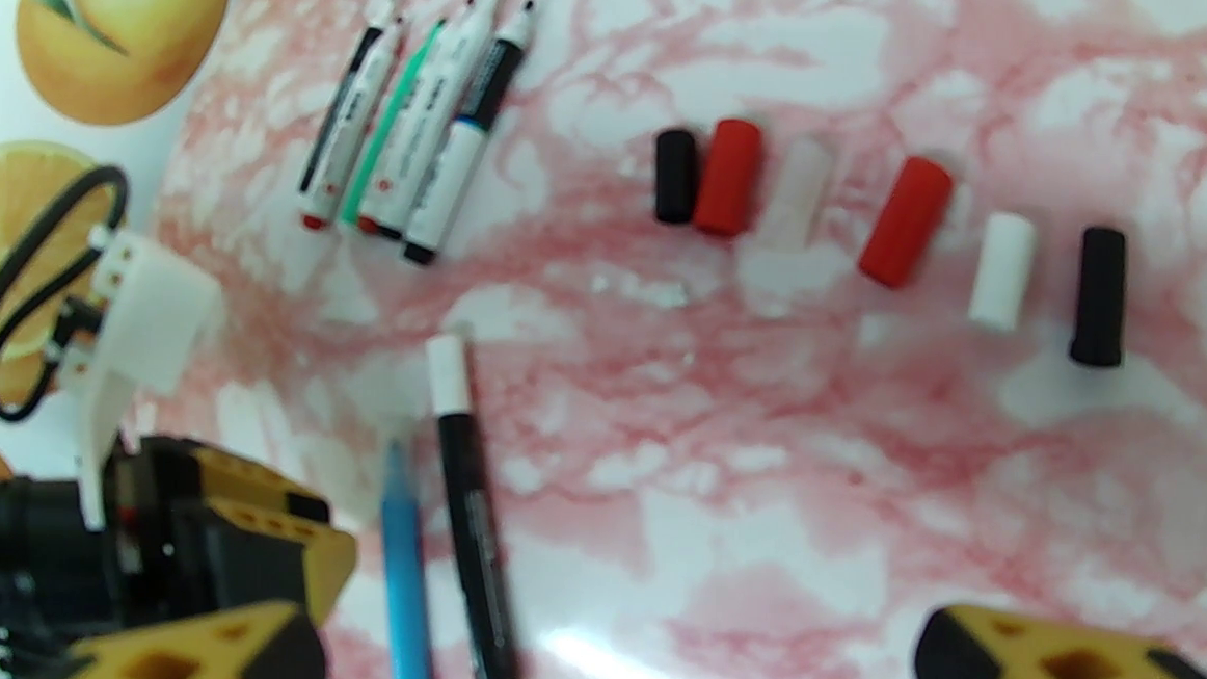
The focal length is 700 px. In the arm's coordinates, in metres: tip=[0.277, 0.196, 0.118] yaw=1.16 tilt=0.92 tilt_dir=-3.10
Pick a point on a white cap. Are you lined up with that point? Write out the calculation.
White cap: at (1010, 235)
Spot straight below the gripper: (829, 596)
Error right in the image ≈ 0.065 m
Error up in the image ≈ 0.093 m
Image right, in the arm's axes = (cos(yaw), sin(yaw)) = (cos(1.16), sin(1.16)) = (0.399, 0.917)
Image up, in the arm's axes = (-sin(yaw), cos(yaw)) = (-0.917, 0.399)
Move = error right · image right + error up · image up = 0.065 · (0.399, 0.917) + 0.093 · (-0.917, 0.399) = (-0.059, 0.097) m
Target = tip + move = (0.277, 0.196) + (-0.059, 0.097) = (0.218, 0.293) m
Length of the move = √((-0.059)² + 0.097²) = 0.114 m
Lined up (within 0.02 m)? 0.114 ≥ 0.02, so no
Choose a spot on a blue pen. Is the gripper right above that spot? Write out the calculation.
Blue pen: at (400, 530)
Spot straight below the gripper: (829, 596)
Error right in the image ≈ -0.168 m
Error up in the image ≈ 0.022 m
Image right, in the arm's axes = (cos(yaw), sin(yaw)) = (cos(1.16), sin(1.16)) = (0.399, 0.917)
Image up, in the arm's axes = (-sin(yaw), cos(yaw)) = (-0.917, 0.399)
Move = error right · image right + error up · image up = -0.168 · (0.399, 0.917) + 0.022 · (-0.917, 0.399) = (-0.087, -0.145) m
Target = tip + move = (0.277, 0.196) + (-0.087, -0.145) = (0.190, 0.051) m
Length of the move = √((-0.087)² + (-0.145)²) = 0.169 m
Lined up (within 0.02 m)? 0.169 ≥ 0.02, so no
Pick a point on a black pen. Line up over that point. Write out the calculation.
Black pen: at (447, 354)
Spot straight below the gripper: (829, 596)
Error right in the image ≈ -0.138 m
Error up in the image ≈ 0.091 m
Image right, in the arm's axes = (cos(yaw), sin(yaw)) = (cos(1.16), sin(1.16)) = (0.399, 0.917)
Image up, in the arm's axes = (-sin(yaw), cos(yaw)) = (-0.917, 0.399)
Move = error right · image right + error up · image up = -0.138 · (0.399, 0.917) + 0.091 · (-0.917, 0.399) = (-0.139, -0.090) m
Target = tip + move = (0.277, 0.196) + (-0.139, -0.090) = (0.138, 0.106) m
Length of the move = √((-0.139)² + (-0.090)²) = 0.166 m
Lined up to begin with (within 0.02 m)? 0.166 ≥ 0.02, so no
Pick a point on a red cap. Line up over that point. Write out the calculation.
Red cap: at (917, 202)
Spot straight below the gripper: (829, 596)
Error right in the image ≈ 0.040 m
Error up in the image ≈ 0.108 m
Image right, in the arm's axes = (cos(yaw), sin(yaw)) = (cos(1.16), sin(1.16)) = (0.399, 0.917)
Image up, in the arm's axes = (-sin(yaw), cos(yaw)) = (-0.917, 0.399)
Move = error right · image right + error up · image up = 0.040 · (0.399, 0.917) + 0.108 · (-0.917, 0.399) = (-0.083, 0.080) m
Target = tip + move = (0.277, 0.196) + (-0.083, 0.080) = (0.194, 0.276) m
Length of the move = √((-0.083)² + 0.080²) = 0.115 m
Lined up to begin with (within 0.02 m)? 0.115 ≥ 0.02, so no
